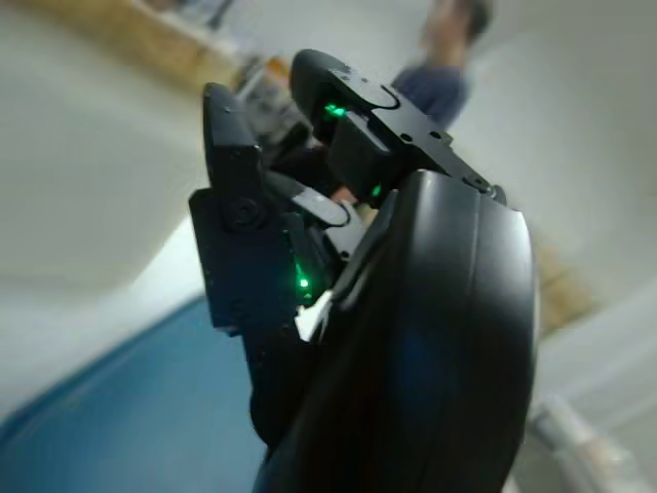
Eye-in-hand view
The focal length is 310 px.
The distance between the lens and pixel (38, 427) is 0.177 metres.
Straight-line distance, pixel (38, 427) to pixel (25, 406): 0.015 metres.
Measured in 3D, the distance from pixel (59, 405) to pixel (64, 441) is 0.023 metres.
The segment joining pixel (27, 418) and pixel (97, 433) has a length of 0.041 metres.
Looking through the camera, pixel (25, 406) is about 0.179 metres away.
